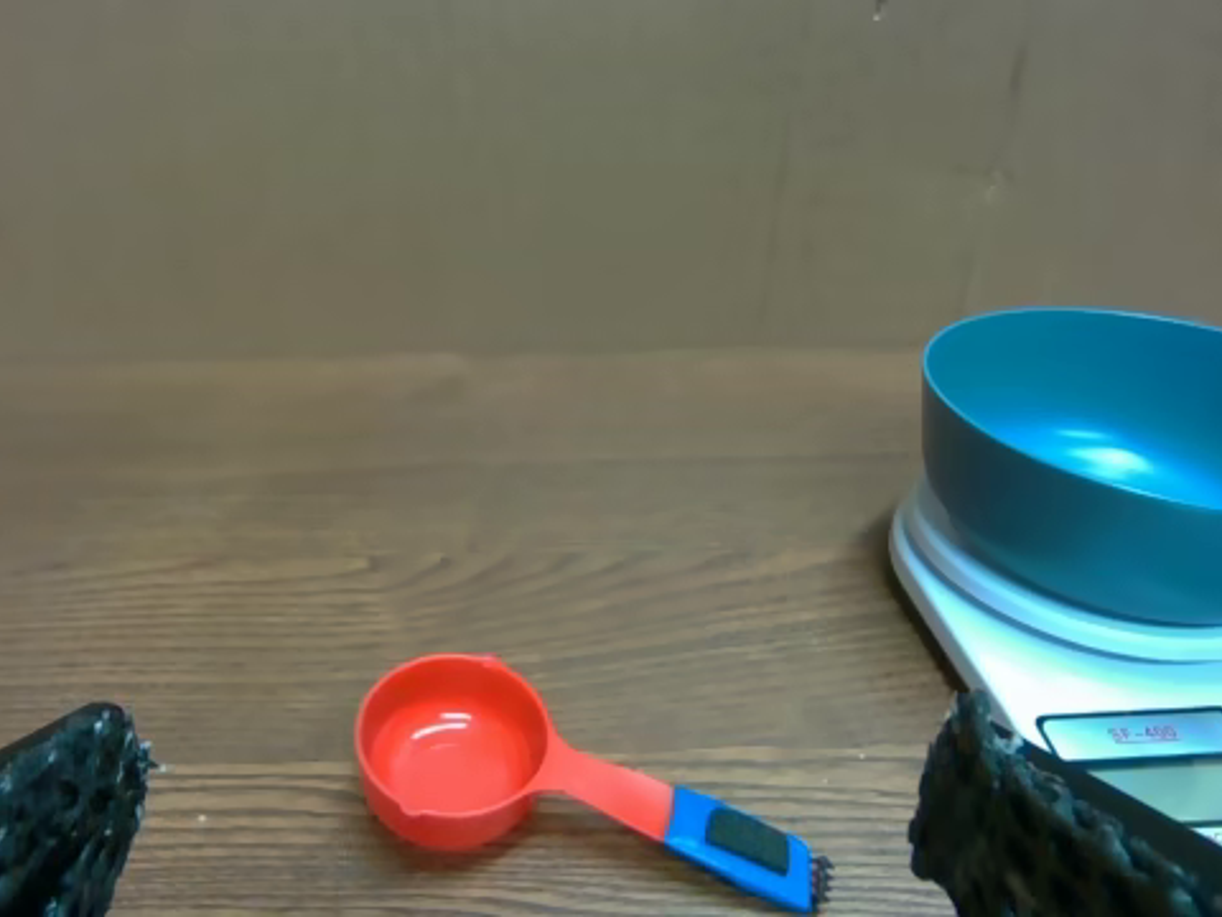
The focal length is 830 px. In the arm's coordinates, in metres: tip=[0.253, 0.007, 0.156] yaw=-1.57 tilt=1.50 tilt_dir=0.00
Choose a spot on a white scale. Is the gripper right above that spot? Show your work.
White scale: at (1200, 714)
Going straight down, the gripper lands: below the picture
Gap right in the picture ≈ 0.224 m
Gap up in the picture ≈ 0.135 m
Picture right, in the arm's axes = (cos(yaw), sin(yaw)) = (cos(-1.57), sin(-1.57)) = (0.001, -1.000)
Picture up, in the arm's axes = (-sin(yaw), cos(yaw)) = (1.000, 0.001)
Move = gap right · picture right + gap up · picture up = 0.224 · (0.001, -1.000) + 0.135 · (1.000, 0.001) = (0.135, -0.224) m
Target = tip + move = (0.253, 0.007) + (0.135, -0.224) = (0.388, -0.217) m
Length of the move = √(0.135² + (-0.224)²) = 0.262 m
Lined up (within 0.02 m)? 0.262 ≥ 0.02, so no
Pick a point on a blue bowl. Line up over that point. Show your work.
Blue bowl: at (1139, 436)
Going straight down, the gripper lands: below the picture
Gap right in the picture ≈ 0.273 m
Gap up in the picture ≈ 0.268 m
Picture right, in the arm's axes = (cos(yaw), sin(yaw)) = (cos(-1.57), sin(-1.57)) = (0.001, -1.000)
Picture up, in the arm's axes = (-sin(yaw), cos(yaw)) = (1.000, 0.001)
Move = gap right · picture right + gap up · picture up = 0.273 · (0.001, -1.000) + 0.268 · (1.000, 0.001) = (0.268, -0.273) m
Target = tip + move = (0.253, 0.007) + (0.268, -0.273) = (0.521, -0.266) m
Length of the move = √(0.268² + (-0.273)²) = 0.383 m
Lined up before the move (within 0.02 m)? 0.383 ≥ 0.02, so no
